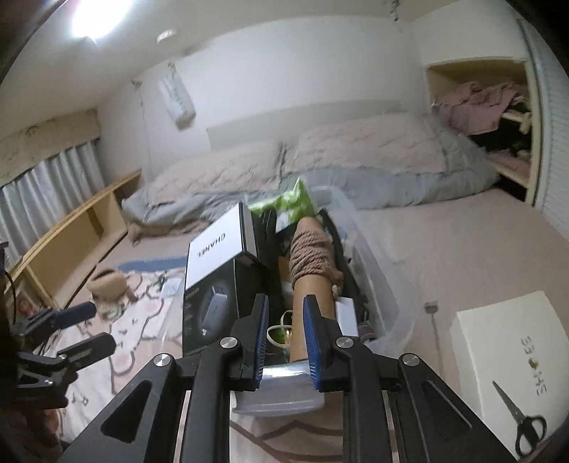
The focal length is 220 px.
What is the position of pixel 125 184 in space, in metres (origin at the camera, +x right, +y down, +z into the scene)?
(-1.148, -0.436, 1.206)

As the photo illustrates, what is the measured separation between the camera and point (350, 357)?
0.226 ft

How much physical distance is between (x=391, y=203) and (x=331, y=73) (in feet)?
2.649

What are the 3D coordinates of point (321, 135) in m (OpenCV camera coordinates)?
(0.149, -0.468, 0.845)

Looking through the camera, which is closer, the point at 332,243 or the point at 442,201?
the point at 332,243

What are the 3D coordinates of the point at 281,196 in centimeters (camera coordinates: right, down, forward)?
(-1.0, -8.9, 39.0)

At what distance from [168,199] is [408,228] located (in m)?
0.948

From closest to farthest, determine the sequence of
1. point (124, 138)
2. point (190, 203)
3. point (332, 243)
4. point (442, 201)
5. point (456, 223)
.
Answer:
point (332, 243) < point (456, 223) < point (442, 201) < point (190, 203) < point (124, 138)

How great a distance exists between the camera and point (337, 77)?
91.0 cm

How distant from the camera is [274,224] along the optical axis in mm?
327

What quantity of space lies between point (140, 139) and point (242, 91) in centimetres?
73.2

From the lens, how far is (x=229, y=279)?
0.210m

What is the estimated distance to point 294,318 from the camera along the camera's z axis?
19.6 cm

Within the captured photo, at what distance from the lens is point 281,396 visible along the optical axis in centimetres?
15.6

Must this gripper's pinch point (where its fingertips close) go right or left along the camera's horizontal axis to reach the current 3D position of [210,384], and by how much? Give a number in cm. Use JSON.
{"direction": "left", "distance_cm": 2.5}

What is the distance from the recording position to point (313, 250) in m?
0.241

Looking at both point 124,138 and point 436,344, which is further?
point 124,138

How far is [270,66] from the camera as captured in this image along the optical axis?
0.885 meters

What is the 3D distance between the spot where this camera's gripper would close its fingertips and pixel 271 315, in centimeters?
10.5

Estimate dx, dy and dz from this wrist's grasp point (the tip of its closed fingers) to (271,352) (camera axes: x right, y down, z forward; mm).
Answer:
(-15, 63, 59)

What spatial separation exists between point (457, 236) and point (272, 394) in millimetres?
623

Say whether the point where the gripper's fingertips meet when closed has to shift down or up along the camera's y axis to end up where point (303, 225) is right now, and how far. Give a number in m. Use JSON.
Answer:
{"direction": "up", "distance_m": 0.063}

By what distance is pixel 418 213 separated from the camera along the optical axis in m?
0.638

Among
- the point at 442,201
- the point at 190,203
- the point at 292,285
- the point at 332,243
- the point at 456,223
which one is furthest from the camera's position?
the point at 190,203

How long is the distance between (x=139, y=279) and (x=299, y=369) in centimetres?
72.8

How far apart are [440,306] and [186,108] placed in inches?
53.53
